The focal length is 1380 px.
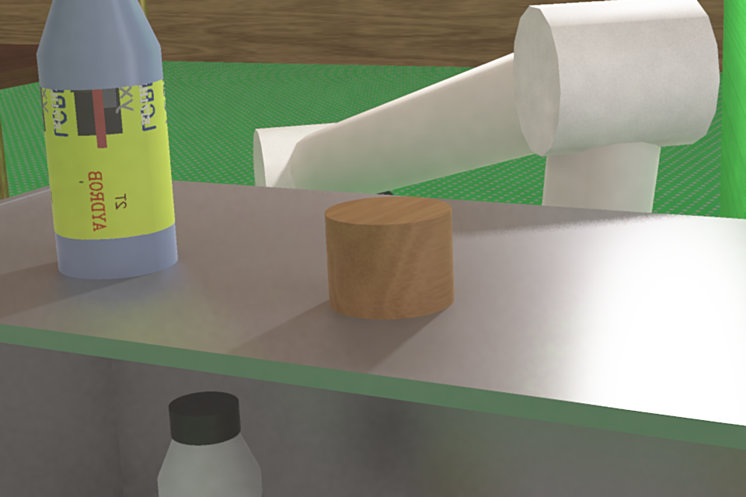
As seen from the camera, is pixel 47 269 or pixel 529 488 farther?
pixel 529 488

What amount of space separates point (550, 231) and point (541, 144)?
0.10 metres

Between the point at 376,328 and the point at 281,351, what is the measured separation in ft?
0.11

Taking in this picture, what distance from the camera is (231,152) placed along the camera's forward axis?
2.85m

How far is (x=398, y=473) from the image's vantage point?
65.6 centimetres

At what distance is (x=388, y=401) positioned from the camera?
0.65m

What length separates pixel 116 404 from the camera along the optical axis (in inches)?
28.74

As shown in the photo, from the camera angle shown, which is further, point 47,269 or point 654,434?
point 47,269

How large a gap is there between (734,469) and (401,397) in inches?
9.46

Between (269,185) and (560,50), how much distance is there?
0.40 meters

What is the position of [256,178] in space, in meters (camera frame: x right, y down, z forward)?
(-0.087, -0.053, 1.031)

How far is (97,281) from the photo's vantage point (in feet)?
1.65

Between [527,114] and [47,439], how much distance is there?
0.935ft

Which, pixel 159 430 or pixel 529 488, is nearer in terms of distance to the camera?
pixel 529 488

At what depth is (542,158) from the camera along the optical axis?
2.64 meters

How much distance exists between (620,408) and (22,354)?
1.258 feet

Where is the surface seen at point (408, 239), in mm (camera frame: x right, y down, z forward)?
(11, -3, 437)

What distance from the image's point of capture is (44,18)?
15.705 feet

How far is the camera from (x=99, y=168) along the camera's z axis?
0.49 metres

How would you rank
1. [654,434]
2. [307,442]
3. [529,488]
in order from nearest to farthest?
[654,434]
[529,488]
[307,442]

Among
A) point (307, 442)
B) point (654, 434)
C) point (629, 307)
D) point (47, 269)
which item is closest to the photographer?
point (654, 434)

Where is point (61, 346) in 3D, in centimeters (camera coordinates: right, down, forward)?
(-10.1, 3.2, 44.7)

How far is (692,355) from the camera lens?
0.40m
